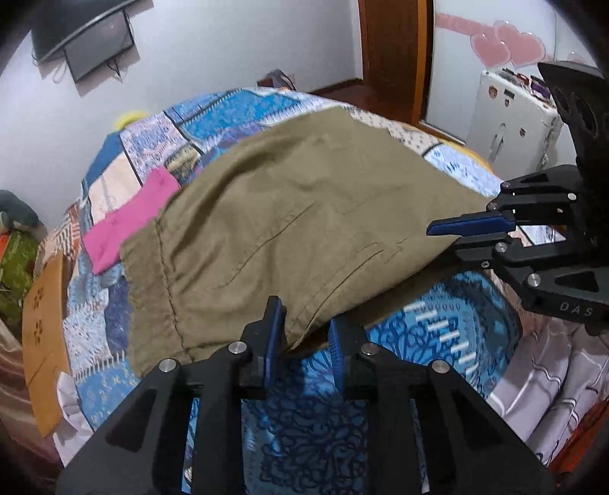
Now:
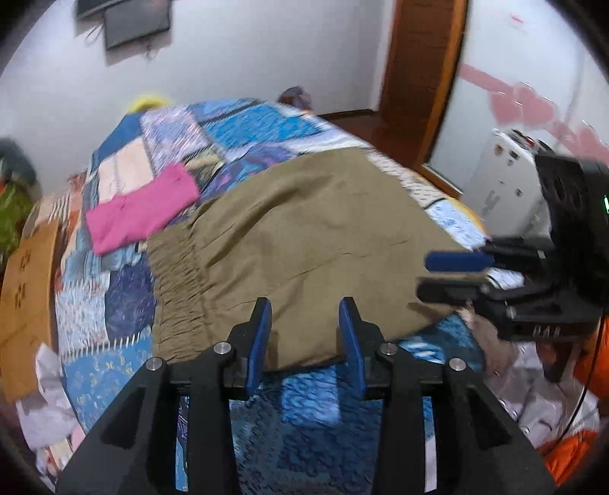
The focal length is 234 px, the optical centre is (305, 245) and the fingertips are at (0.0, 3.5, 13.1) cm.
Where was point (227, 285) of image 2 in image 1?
[194, 273]
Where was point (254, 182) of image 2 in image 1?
[221, 160]
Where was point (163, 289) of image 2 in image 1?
[137, 293]
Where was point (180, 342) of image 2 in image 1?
[154, 348]
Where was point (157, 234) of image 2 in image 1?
[130, 237]
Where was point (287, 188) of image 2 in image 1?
[251, 157]
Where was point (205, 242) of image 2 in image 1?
[171, 232]
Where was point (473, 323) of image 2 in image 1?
[497, 280]
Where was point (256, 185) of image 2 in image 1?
[222, 162]
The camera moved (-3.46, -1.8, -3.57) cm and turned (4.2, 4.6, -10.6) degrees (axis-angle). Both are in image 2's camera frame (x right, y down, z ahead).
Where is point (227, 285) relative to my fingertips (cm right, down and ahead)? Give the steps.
Match in image 1: (194, 273)
Lens distortion: too large to triangulate
Depth ≈ 18.3 cm
Right of the camera ≈ -6.4 cm
Down from the camera ≈ 3.3 cm
From the fingertips = (right, down, depth) - fingertips = (-6.4, 3.3, 18.3) - (0.0, 3.5, 13.1) = (-6.4, -0.2, 5.2) cm
Between the fingers? no
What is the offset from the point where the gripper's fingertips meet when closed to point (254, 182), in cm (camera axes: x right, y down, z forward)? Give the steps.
Match in image 1: (221, 160)
Lens distortion: too large to triangulate
Depth ≈ 27.9 cm
Right of the camera ≈ -6.3 cm
Down from the camera ≈ -7.8 cm
From the fingertips = (right, down, depth) - fingertips = (-6.3, -7.8, 27.9) - (0.0, 3.5, 13.1) = (-6.3, -11.3, 14.8) cm
Between the fingers? no
